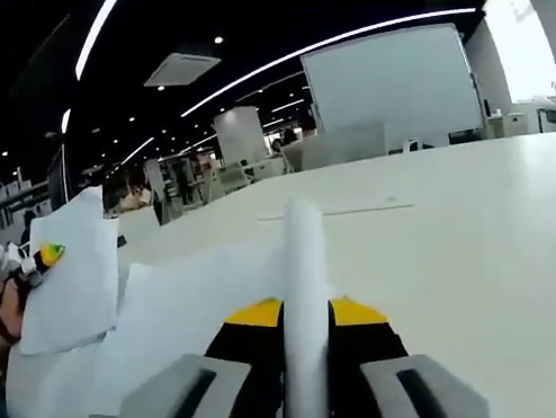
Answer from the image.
Can you tell how far the spot at pixel <420, 135> is from the camera? Answer: 100.4 cm.
The spot at pixel <238, 134> — depth? Answer: 490.4 cm.
Checking: how far is the spot at pixel <258, 109> from my camera right now? Answer: 509.9 cm.
Could you tell me how far apart the spot at pixel <376, 70> and the spot at pixel <263, 183> really are? Answer: 80.7 cm.
Distance to the spot at pixel <177, 63> exceeds distance to the spot at pixel <379, 239> by how much? Answer: 237.4 cm.
Need depth of the spot at pixel <263, 183> from the camera. Answer: 104.1 cm.
